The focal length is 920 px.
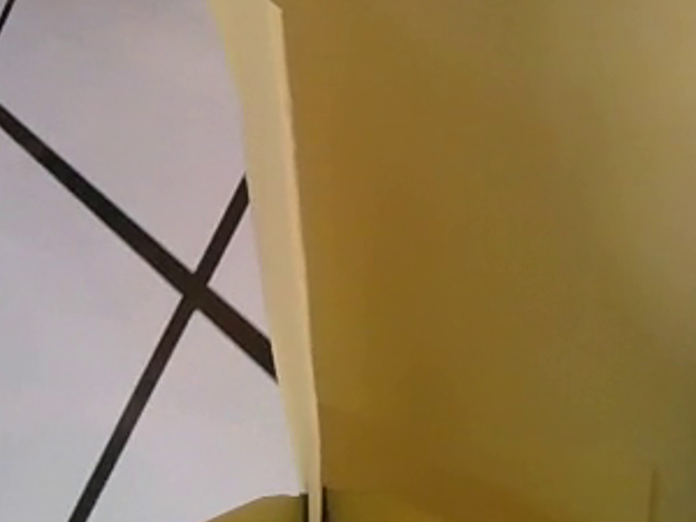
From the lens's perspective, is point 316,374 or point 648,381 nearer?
point 648,381

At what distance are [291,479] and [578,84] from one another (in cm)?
6.0

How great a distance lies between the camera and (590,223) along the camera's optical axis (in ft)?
0.32

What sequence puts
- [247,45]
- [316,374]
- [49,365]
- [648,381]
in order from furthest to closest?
1. [49,365]
2. [247,45]
3. [316,374]
4. [648,381]

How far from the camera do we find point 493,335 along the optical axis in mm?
103

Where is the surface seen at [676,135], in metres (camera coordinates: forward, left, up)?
(0.095, -0.034, 0.013)

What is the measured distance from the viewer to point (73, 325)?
6.19 inches

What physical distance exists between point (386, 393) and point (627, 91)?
1.70 inches

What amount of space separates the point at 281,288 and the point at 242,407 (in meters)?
0.02

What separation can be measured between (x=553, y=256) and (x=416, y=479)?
29 millimetres

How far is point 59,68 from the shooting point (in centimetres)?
18.0

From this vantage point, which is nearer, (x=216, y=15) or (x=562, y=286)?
(x=562, y=286)

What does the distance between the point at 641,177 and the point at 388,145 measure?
0.106ft

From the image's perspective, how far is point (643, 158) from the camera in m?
0.10

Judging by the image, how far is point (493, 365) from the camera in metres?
0.10

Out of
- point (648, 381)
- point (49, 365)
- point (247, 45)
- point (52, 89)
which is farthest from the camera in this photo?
point (52, 89)

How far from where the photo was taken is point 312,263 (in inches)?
4.64

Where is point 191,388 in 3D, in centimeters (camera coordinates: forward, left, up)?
(13.5, 2.3, -1.9)

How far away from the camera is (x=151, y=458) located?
0.449ft

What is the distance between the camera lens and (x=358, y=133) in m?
0.12

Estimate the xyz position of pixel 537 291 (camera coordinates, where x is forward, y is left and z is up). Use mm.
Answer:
(101, -20, -3)

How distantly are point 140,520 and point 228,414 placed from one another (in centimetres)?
2.3
